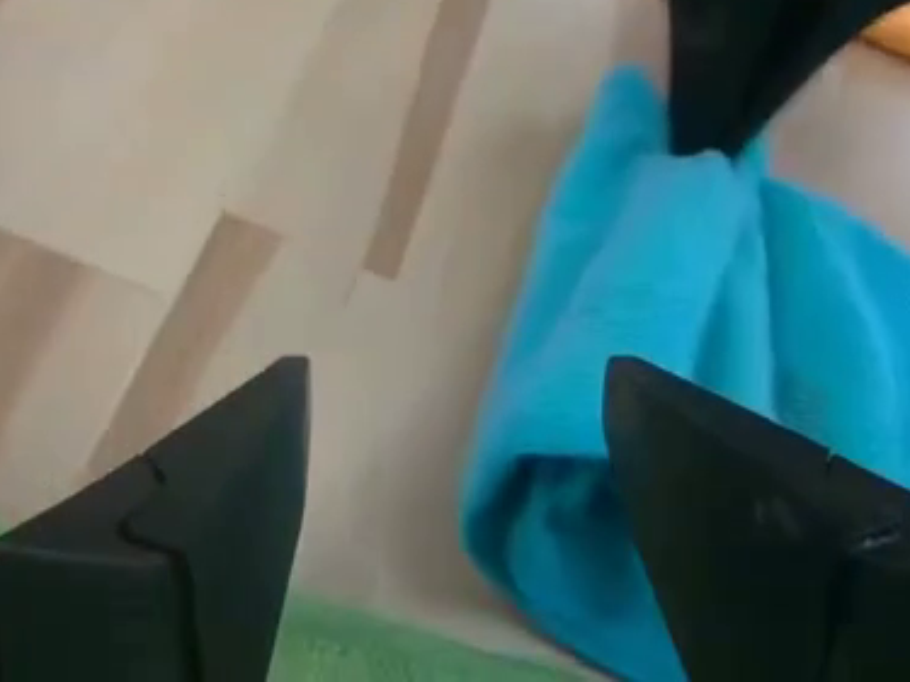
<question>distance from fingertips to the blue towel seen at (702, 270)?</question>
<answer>~95 mm</answer>
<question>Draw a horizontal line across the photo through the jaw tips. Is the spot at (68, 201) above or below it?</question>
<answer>above</answer>
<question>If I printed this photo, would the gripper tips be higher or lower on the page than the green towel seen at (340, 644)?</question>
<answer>higher</answer>
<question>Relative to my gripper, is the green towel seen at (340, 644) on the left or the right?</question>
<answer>left</answer>
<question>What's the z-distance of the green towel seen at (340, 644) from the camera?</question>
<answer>~140 mm</answer>
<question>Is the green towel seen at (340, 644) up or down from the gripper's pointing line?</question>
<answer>down</answer>
